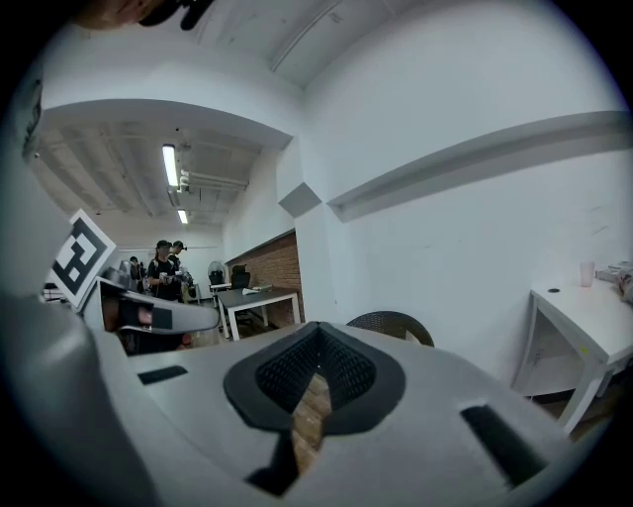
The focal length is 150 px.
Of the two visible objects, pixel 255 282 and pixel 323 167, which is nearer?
pixel 323 167

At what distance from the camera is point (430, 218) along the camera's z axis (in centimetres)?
71.3

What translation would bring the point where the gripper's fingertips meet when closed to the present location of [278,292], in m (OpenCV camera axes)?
(-0.474, 0.470, 1.594)

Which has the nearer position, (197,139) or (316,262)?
(316,262)

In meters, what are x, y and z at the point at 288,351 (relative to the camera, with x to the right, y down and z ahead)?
(-0.016, 0.053, 0.067)

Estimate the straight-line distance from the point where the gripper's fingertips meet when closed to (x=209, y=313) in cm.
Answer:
12.0

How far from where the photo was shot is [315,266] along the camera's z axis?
1.174 meters

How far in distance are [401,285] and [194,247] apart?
6.722m

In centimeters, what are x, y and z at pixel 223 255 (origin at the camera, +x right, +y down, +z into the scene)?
(-393.4, 29.5, 549.3)

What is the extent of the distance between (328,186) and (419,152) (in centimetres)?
65.0

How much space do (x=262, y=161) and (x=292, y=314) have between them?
2.466 m

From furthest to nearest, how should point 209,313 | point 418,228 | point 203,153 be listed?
point 203,153, point 418,228, point 209,313

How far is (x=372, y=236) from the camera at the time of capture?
0.996 metres

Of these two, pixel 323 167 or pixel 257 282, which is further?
pixel 257 282

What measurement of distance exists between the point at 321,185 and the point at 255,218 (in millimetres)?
1700

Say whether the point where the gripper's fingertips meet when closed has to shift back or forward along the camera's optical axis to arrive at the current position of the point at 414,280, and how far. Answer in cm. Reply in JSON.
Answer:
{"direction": "forward", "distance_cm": 67.7}

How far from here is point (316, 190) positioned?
1071 mm

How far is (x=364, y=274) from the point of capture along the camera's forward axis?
1048 millimetres

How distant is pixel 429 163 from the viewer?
2.094ft

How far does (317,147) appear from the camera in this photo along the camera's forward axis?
1142 mm

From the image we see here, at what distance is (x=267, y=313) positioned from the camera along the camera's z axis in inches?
96.55

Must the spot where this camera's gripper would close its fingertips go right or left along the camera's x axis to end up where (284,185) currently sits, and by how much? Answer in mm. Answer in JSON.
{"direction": "left", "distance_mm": 291}

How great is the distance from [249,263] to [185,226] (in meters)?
4.219

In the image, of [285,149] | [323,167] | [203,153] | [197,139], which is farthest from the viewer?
[203,153]

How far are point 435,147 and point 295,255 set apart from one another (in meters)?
1.617

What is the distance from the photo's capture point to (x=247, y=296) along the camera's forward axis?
1.580 meters

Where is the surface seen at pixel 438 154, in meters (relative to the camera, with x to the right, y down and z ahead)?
(0.601, -0.471, 0.549)
